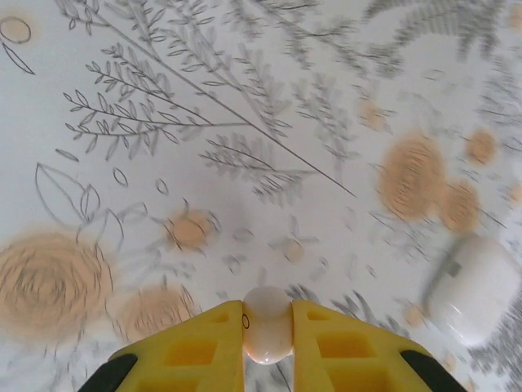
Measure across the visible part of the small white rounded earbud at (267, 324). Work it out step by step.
Actual span ≈ 2.1 cm
Opposite edges: (267, 286), (267, 364)
Span in the image = 364 - 286 = 78 px
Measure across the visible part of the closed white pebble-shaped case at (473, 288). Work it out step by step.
Actual span ≈ 5.8 cm
Opposite edges: (445, 333), (501, 246)
Span in the image = sqrt((501 - 445)^2 + (333 - 246)^2) = 103 px
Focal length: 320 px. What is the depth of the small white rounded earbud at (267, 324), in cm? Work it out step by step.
Depth = focal length * actual span / span in the image = 320 * 2.1 / 78 = 8.6 cm
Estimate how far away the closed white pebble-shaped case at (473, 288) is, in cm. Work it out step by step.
Depth = focal length * actual span / span in the image = 320 * 5.8 / 103 = 18.0 cm
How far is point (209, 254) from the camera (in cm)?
13.5
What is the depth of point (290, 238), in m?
0.148
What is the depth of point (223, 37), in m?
0.129
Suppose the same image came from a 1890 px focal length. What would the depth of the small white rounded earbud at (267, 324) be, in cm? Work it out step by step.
Depth = focal length * actual span / span in the image = 1890 * 2.1 / 78 = 50.9 cm
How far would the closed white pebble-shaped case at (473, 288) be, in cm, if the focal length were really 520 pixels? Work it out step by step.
Depth = focal length * actual span / span in the image = 520 * 5.8 / 103 = 29.3 cm
